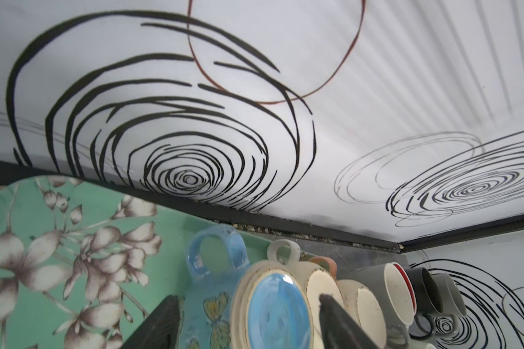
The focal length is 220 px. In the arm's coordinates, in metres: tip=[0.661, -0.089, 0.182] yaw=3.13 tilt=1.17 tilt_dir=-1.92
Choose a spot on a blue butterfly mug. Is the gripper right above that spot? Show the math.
Blue butterfly mug: pixel (246, 317)
Going straight down, the gripper lands at: (142, 318)
Error right in the picture ≈ 0.036 m
Error up in the picture ≈ -0.003 m
Picture right, in the arm's axes = (cos(yaw), sin(yaw)) = (cos(3.13), sin(3.13)) = (-1.000, 0.012)
Picture up, in the arm's axes = (-sin(yaw), cos(yaw)) = (-0.012, -1.000)
Move = error right × picture right + error up × picture up = 0.036 × (-1.000, 0.012) + (-0.003) × (-0.012, -1.000) = (-0.036, 0.003) m
Goal = tip + move = (0.661, -0.089) + (-0.036, 0.003) = (0.625, -0.086) m
Distance to move = √((-0.036)² + 0.003²) = 0.036 m
Lined up (within 0.02 m)? 0.036 ≥ 0.02, so no
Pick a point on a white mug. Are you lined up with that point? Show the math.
White mug: pixel (384, 280)
Going straight down, the gripper lands at: (142, 318)
Error right in the picture ≈ 0.305 m
Error up in the picture ≈ 0.050 m
Picture right, in the arm's axes = (cos(yaw), sin(yaw)) = (cos(3.13), sin(3.13)) = (-1.000, 0.012)
Picture up, in the arm's axes = (-sin(yaw), cos(yaw)) = (-0.012, -1.000)
Move = error right × picture right + error up × picture up = 0.305 × (-1.000, 0.012) + 0.050 × (-0.012, -1.000) = (-0.306, -0.046) m
Goal = tip + move = (0.661, -0.089) + (-0.306, -0.046) = (0.355, -0.135) m
Distance to move = √((-0.306)² + (-0.046)²) = 0.309 m
Lined up (within 0.02 m)? 0.309 ≥ 0.02, so no
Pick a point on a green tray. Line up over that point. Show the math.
Green tray: pixel (25, 242)
Going straight down, the gripper lands at: (142, 318)
Error right in the picture ≈ -0.104 m
Error up in the picture ≈ 0.047 m
Picture right, in the arm's axes = (cos(yaw), sin(yaw)) = (cos(3.13), sin(3.13)) = (-1.000, 0.012)
Picture up, in the arm's axes = (-sin(yaw), cos(yaw)) = (-0.012, -1.000)
Move = error right × picture right + error up × picture up = -0.104 × (-1.000, 0.012) + 0.047 × (-0.012, -1.000) = (0.103, -0.048) m
Goal = tip + move = (0.661, -0.089) + (0.103, -0.048) = (0.764, -0.137) m
Distance to move = √(0.103² + (-0.048)²) = 0.114 m
Lined up before the move (within 0.02 m)? 0.114 ≥ 0.02, so no
